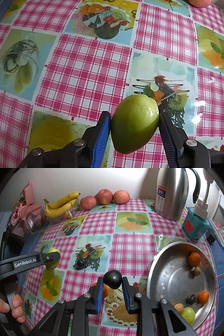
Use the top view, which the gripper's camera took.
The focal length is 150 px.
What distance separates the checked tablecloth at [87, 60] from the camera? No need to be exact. 21 cm
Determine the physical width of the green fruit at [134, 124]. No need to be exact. 3 cm
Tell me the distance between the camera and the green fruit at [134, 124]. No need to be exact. 10 cm
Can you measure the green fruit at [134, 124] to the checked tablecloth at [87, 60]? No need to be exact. 14 cm
